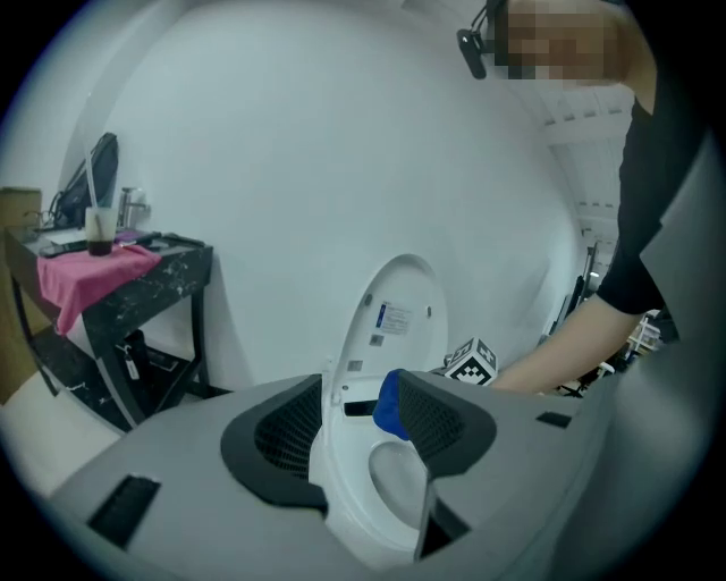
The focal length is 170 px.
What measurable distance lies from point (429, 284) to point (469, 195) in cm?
57.3

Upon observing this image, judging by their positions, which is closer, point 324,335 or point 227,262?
point 227,262

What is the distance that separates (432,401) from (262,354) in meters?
0.87

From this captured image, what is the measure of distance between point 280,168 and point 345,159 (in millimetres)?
247

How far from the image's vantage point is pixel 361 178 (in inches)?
23.54

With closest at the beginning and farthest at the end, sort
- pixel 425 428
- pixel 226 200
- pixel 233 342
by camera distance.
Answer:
pixel 425 428
pixel 226 200
pixel 233 342

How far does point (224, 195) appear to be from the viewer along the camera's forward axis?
0.49m

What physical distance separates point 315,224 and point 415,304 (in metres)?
0.48

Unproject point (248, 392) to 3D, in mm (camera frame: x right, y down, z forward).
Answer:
(-59, 53, 72)

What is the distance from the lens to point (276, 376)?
77.4cm

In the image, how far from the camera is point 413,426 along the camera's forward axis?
92 millimetres

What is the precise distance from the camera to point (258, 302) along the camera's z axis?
652 millimetres

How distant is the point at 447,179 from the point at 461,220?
21.1 cm

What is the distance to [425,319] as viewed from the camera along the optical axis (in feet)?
2.04

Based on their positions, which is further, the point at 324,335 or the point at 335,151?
the point at 324,335

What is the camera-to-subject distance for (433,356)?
23.74 inches

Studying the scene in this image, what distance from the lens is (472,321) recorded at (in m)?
0.88

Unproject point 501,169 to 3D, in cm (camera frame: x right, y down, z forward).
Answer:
(87.8, -76.2, 77.0)

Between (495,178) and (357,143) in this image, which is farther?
(495,178)

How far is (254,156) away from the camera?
18.94 inches

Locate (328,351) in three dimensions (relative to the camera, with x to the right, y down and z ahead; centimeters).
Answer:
(-16.6, 29.5, 78.6)

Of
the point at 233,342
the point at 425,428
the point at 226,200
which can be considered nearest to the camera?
the point at 425,428

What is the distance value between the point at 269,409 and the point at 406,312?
57.7cm
